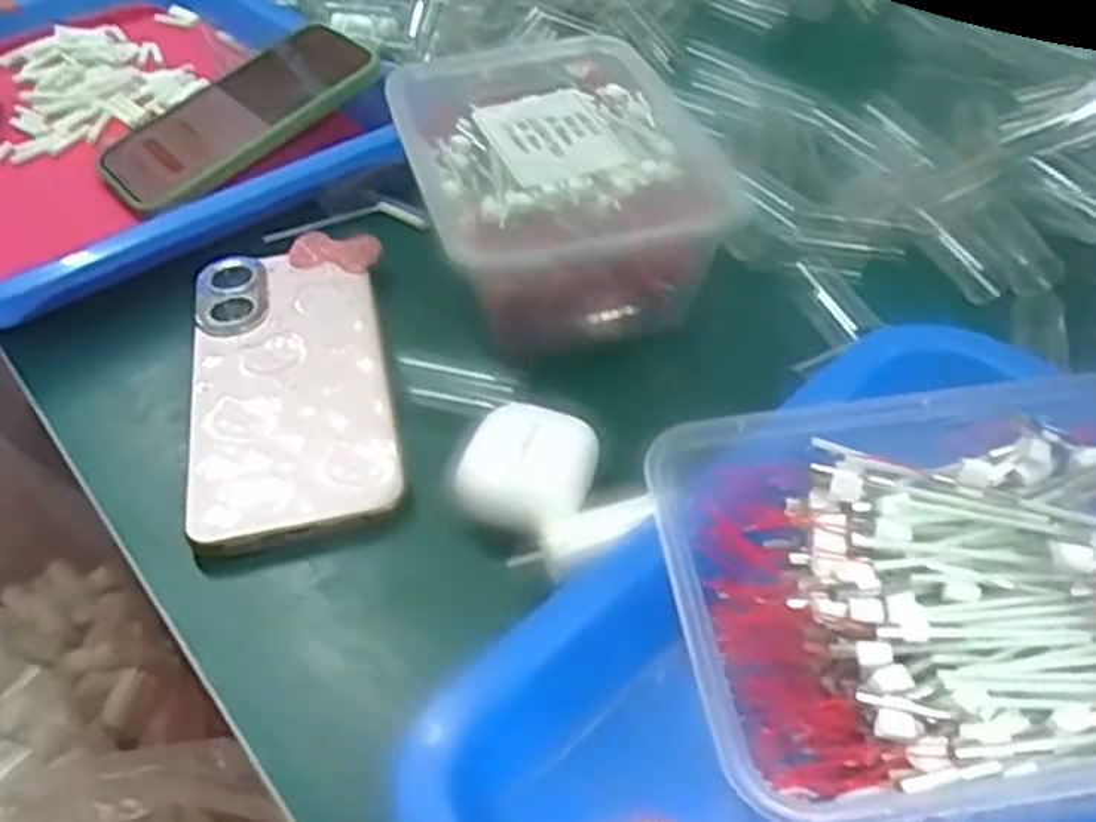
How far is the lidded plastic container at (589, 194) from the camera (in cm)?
44.4
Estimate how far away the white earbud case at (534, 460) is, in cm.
34.0
